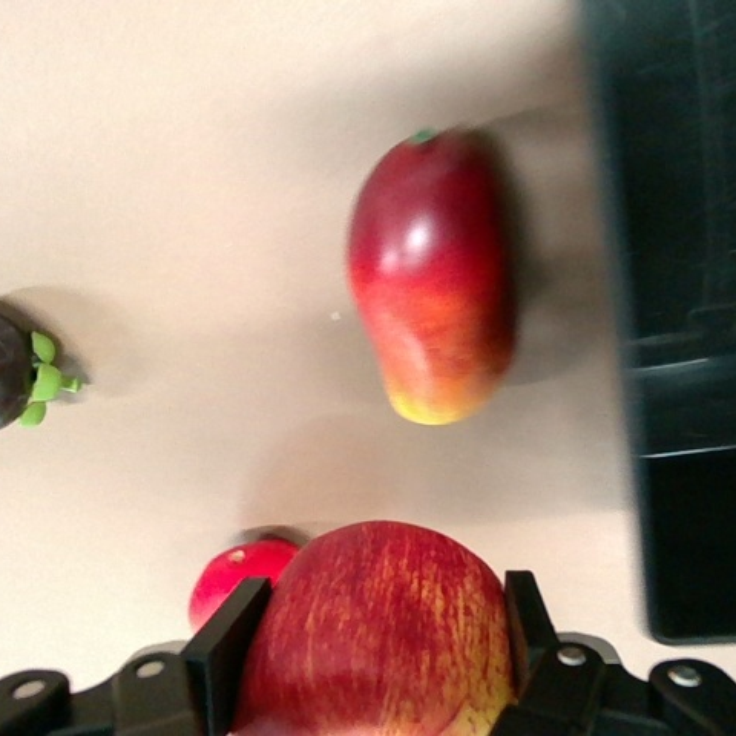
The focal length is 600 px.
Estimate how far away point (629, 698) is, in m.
0.106
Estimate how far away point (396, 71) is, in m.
0.224
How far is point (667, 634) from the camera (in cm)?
22.8
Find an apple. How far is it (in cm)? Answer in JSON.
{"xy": [381, 637], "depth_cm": 12.2}
